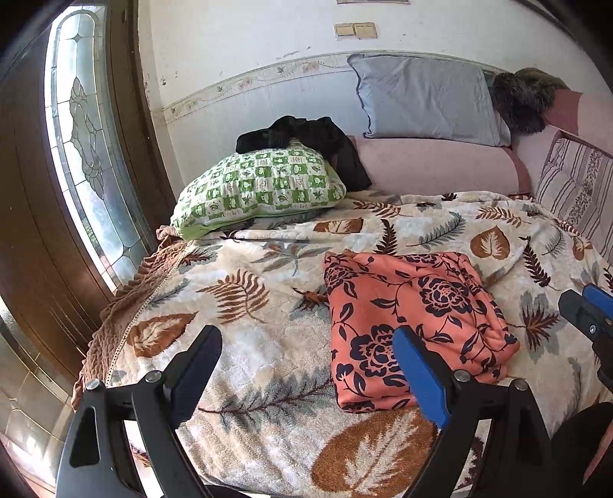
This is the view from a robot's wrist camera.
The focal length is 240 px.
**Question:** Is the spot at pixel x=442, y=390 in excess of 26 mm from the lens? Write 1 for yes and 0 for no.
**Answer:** 1

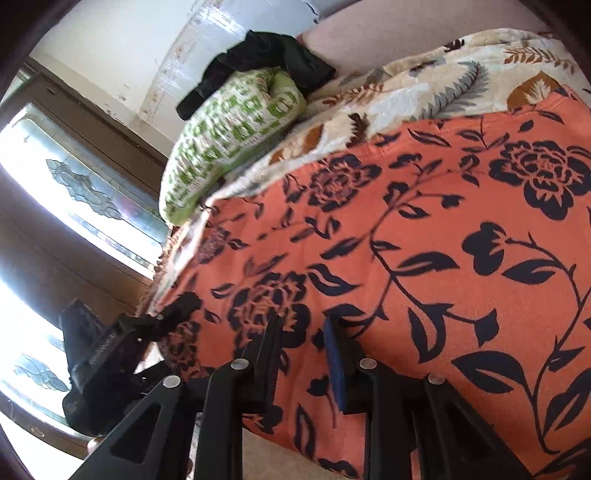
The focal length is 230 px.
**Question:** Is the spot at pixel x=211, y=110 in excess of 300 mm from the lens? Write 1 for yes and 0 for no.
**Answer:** 1

